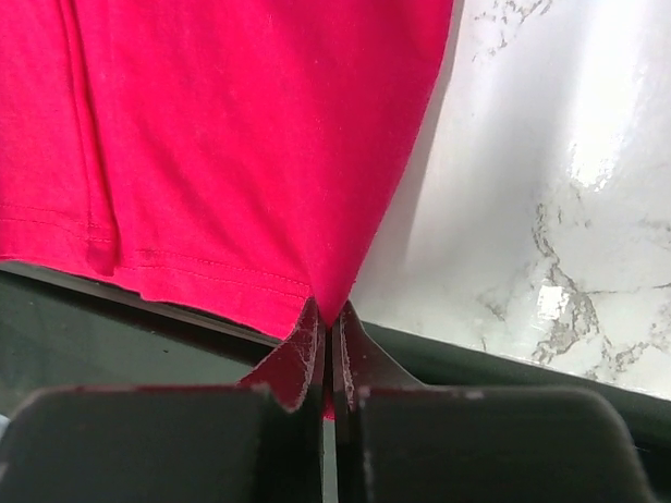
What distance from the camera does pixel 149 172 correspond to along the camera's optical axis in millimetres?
157

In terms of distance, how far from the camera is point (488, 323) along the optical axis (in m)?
0.14

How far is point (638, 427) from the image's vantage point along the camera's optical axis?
0.13 metres

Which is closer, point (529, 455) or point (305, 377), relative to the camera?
point (529, 455)

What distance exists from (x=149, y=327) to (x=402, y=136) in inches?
6.02

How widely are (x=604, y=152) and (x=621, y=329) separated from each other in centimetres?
5.2

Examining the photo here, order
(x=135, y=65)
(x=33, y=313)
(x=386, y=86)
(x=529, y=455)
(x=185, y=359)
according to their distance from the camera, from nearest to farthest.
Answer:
(x=529, y=455)
(x=386, y=86)
(x=135, y=65)
(x=185, y=359)
(x=33, y=313)

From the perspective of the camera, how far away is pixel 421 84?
112 mm

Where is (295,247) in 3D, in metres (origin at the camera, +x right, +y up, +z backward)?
(-0.014, 0.001, -0.147)

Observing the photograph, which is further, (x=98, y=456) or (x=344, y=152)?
(x=344, y=152)

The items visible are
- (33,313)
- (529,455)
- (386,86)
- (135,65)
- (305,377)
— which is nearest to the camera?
(529,455)

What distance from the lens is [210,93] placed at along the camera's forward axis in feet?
0.46

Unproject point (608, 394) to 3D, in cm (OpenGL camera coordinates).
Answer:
(8.5, -4.5, -13.1)

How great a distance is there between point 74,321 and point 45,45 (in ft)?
0.44

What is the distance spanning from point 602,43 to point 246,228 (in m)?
0.12

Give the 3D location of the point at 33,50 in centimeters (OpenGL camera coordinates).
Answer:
(-11.3, 7.5, -15.8)

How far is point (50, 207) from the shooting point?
7.44 inches

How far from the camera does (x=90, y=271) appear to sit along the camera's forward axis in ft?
0.62

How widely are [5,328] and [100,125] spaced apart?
0.17 m

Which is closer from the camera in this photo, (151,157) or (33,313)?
(151,157)

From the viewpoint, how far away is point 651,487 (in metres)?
0.14

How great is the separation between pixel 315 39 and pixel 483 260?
0.08 m

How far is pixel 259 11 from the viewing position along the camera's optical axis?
11.8cm
